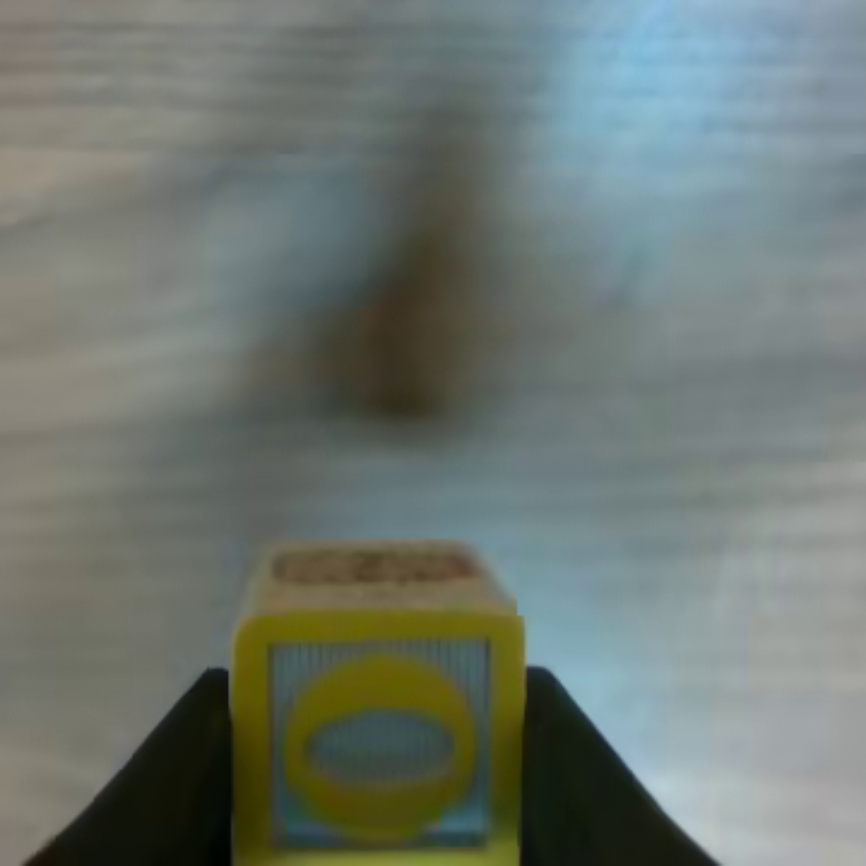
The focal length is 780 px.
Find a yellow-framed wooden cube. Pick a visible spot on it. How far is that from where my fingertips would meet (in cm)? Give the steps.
Where the fingertips would meet: pixel (357, 711), depth: about 9.5 cm
Yellow-framed wooden cube: pixel (376, 672), depth: about 7.9 cm
Ahead = object depth - fingertip depth = 7.9 - 9.5 = -1.6 cm
Right of the fingertips: about 0.2 cm
Down from the fingertips: about -1.0 cm
Total distance = sqrt(ahead^2 + right^2 + down^2) = sqrt((-1.6)^2 + 0.2^2 + (-1.0)^2) = 1.9 cm
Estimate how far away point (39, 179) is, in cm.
13.0
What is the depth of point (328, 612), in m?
0.079
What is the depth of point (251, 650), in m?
0.079
